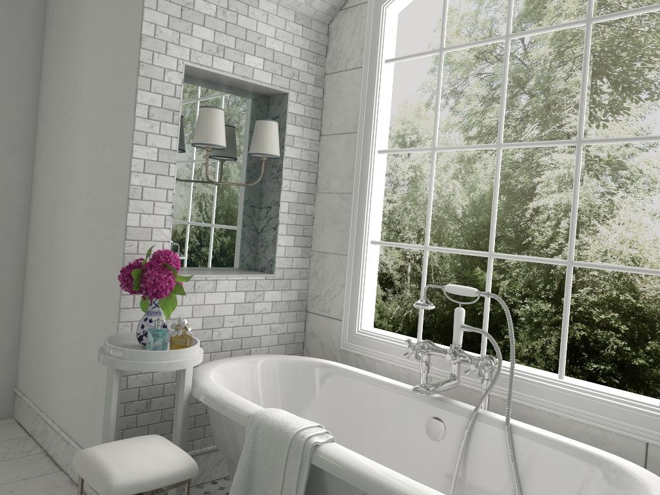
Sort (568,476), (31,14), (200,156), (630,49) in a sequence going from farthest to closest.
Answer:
(630,49)
(31,14)
(200,156)
(568,476)

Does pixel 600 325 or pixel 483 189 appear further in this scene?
pixel 483 189

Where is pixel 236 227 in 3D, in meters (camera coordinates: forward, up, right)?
(3.43, -0.03, -0.56)

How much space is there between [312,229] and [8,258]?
2.08 metres

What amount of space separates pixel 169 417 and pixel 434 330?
6.58m

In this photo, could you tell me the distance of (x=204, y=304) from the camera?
10.2ft

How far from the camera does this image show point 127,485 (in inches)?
75.7

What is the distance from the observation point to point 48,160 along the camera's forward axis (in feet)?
12.1

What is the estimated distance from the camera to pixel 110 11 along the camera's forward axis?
3073 mm

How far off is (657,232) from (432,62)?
172 inches

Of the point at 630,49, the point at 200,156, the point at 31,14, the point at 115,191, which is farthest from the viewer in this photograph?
the point at 630,49

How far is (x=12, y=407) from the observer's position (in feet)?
12.8

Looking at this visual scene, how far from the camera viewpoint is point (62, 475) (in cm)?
313

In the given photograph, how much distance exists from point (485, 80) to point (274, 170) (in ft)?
20.0

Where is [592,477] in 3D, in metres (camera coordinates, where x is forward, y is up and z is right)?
(1.99, -0.89, 0.92)

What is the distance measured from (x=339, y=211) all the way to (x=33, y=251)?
2.07m

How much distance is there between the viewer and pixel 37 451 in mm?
3406

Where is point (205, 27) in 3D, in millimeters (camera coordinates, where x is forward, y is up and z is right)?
(3017, 1036, -655)

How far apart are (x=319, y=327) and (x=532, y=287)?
5.24 meters

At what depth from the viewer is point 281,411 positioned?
6.87ft

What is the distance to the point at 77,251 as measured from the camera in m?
3.23

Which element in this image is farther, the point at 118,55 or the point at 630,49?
the point at 630,49

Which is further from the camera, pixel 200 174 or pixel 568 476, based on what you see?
pixel 200 174
